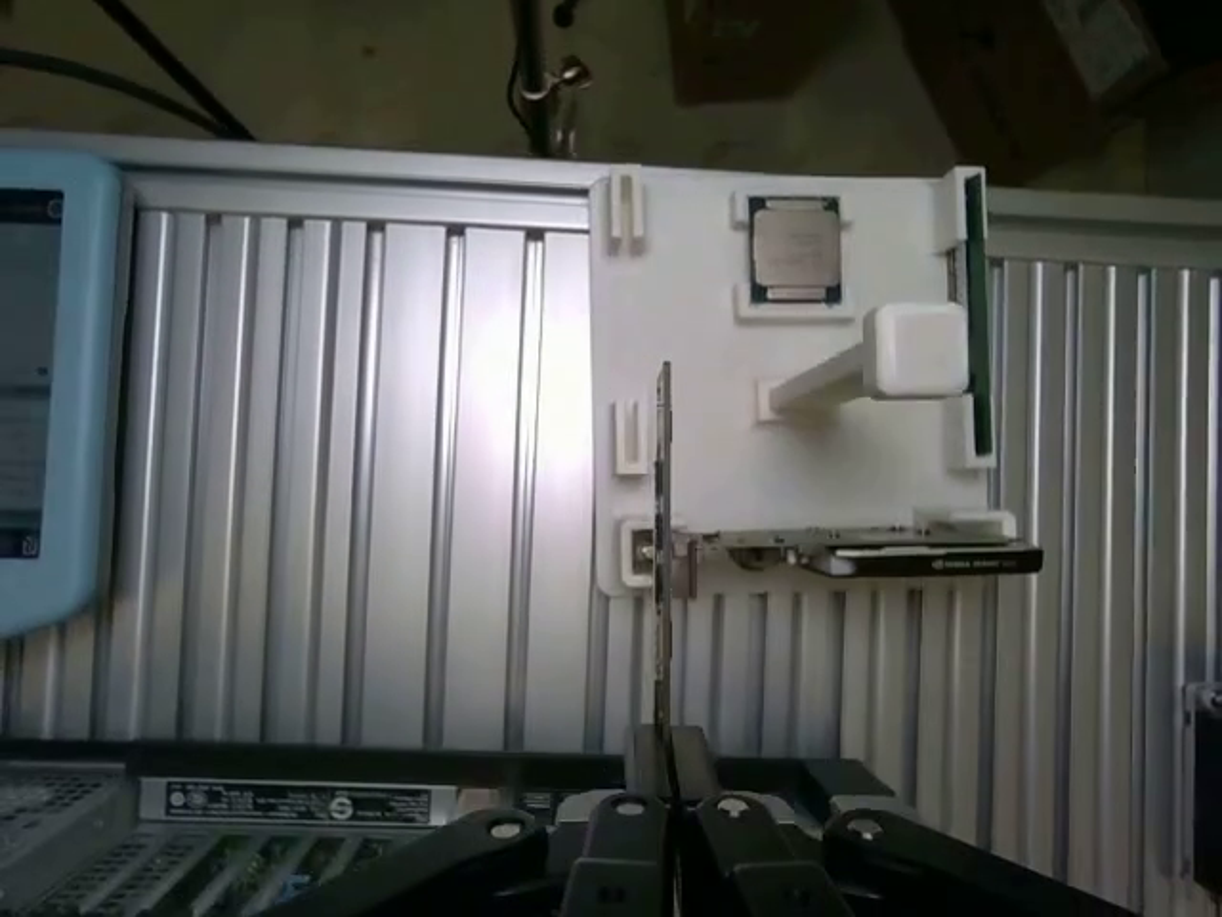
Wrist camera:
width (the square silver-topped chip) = 4cm
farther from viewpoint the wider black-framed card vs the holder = the holder
